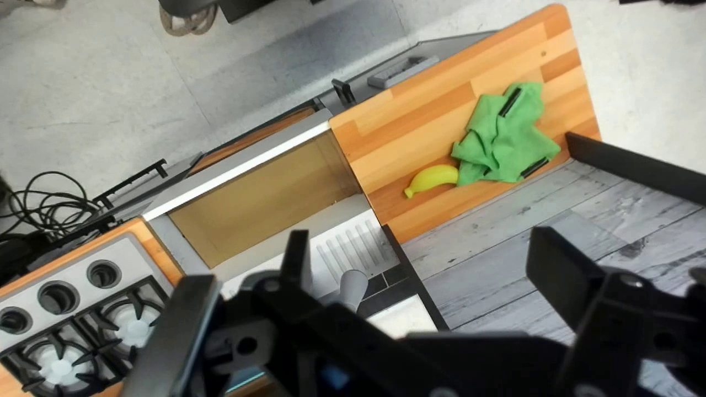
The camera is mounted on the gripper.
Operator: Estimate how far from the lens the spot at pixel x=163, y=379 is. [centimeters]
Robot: 8.2
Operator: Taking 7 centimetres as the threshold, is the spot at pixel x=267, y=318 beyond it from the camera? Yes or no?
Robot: yes
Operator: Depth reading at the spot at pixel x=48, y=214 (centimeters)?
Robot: 117.6
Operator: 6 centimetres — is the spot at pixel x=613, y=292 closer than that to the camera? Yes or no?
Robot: no
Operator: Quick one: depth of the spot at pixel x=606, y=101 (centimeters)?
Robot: 123.6
